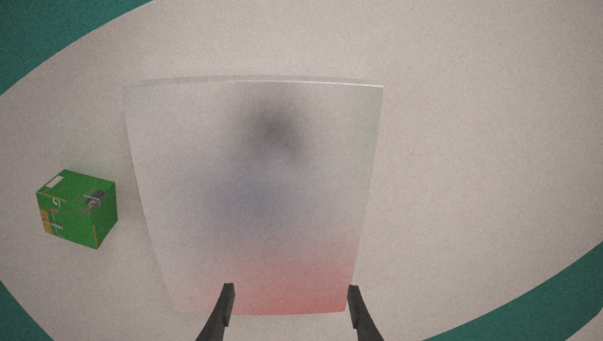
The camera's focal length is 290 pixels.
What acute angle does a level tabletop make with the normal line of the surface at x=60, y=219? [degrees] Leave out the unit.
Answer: 90
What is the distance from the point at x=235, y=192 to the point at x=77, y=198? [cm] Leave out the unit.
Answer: 13.6
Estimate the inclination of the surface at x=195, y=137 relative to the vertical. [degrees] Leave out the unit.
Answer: 90
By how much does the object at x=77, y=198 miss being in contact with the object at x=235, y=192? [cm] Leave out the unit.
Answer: 4.1
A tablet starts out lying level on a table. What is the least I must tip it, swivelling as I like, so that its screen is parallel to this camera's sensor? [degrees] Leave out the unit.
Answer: 25
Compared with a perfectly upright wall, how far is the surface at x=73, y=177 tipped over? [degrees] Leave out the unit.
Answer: 0
